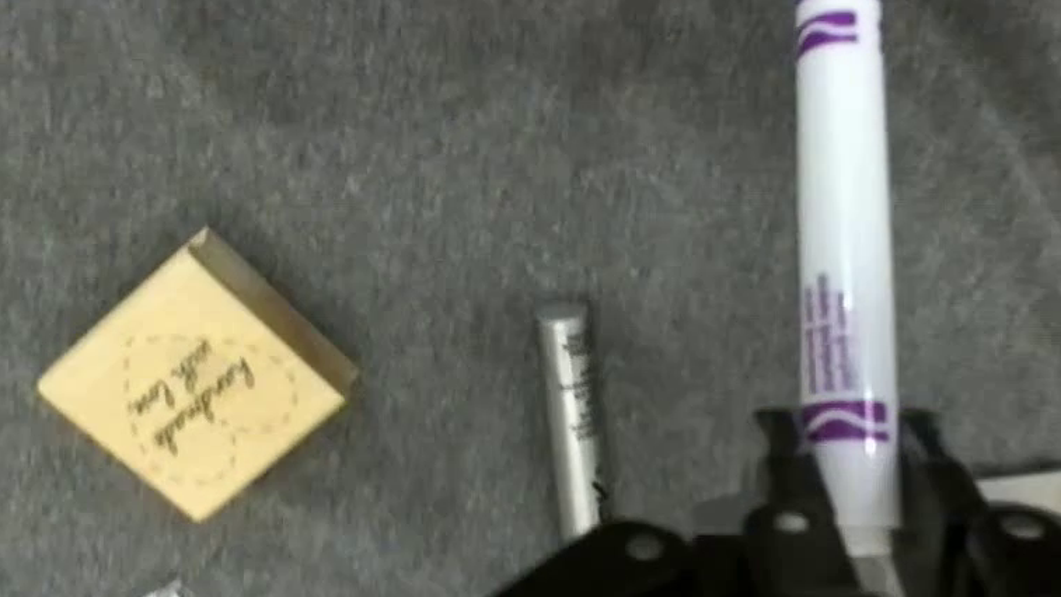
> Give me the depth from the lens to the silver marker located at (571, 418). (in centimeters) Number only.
27.4
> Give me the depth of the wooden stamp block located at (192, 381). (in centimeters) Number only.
24.5
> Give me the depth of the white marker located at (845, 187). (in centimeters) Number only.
16.5
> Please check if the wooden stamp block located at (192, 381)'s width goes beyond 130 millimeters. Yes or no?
No.
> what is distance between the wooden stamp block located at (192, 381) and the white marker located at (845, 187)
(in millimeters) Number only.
166
